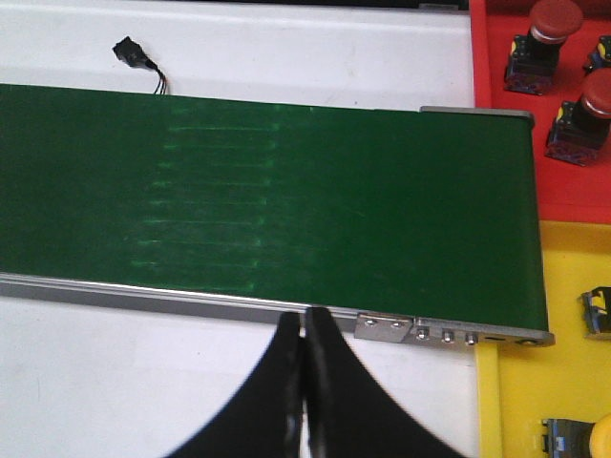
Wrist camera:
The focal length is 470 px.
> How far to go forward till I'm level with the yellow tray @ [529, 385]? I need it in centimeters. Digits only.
16.5
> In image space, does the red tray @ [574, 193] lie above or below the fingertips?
Above.
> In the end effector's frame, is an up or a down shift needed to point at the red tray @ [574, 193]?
down
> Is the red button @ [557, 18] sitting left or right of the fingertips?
right
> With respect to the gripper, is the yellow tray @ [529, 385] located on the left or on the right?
right
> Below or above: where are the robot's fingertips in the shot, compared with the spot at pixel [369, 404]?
Above.
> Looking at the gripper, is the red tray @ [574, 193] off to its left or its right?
right
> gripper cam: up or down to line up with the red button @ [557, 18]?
up
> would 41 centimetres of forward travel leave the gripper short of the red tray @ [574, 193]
No.
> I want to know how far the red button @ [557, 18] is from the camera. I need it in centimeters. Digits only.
35.8
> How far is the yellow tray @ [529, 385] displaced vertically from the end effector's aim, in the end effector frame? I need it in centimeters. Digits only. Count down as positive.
14.9
